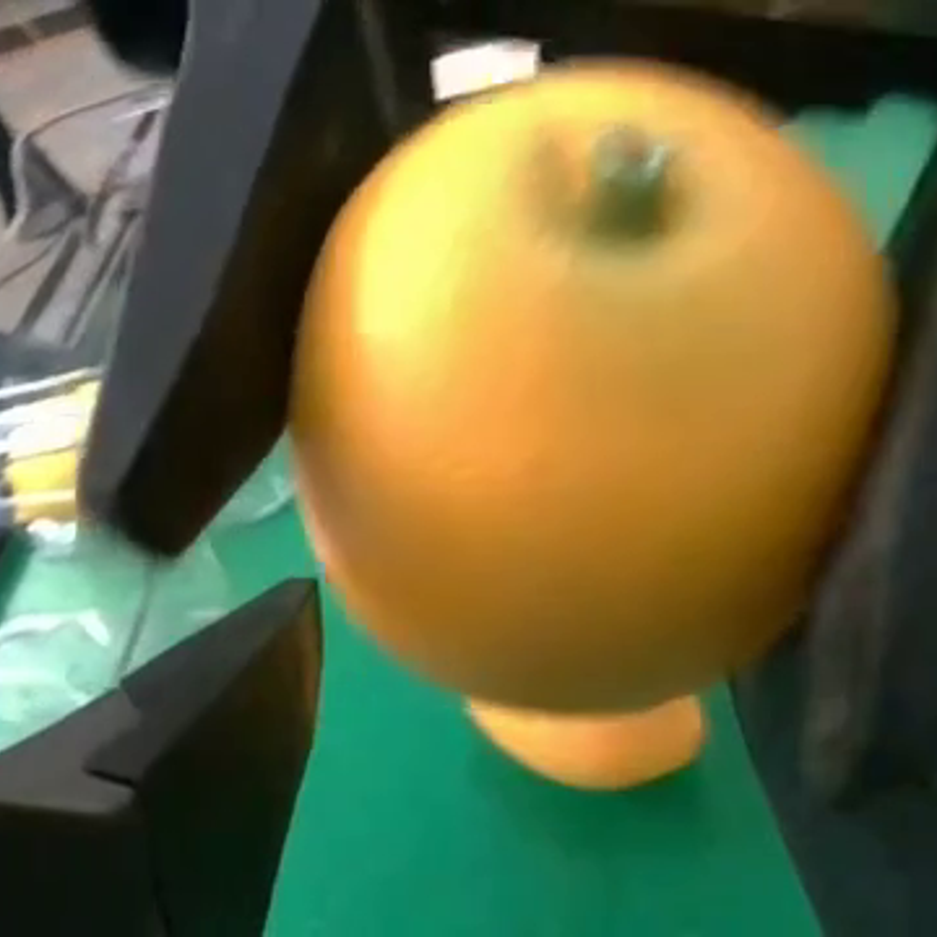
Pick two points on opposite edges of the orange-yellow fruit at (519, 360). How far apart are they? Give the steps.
Physical size ≈ 4.4 cm
Edges: (313, 283), (850, 484)
Size in pixels = √((850 − 313)² + (484 − 283)²) = 573 px
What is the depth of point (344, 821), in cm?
27.3
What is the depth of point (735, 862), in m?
0.234
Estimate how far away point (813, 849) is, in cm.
8.6
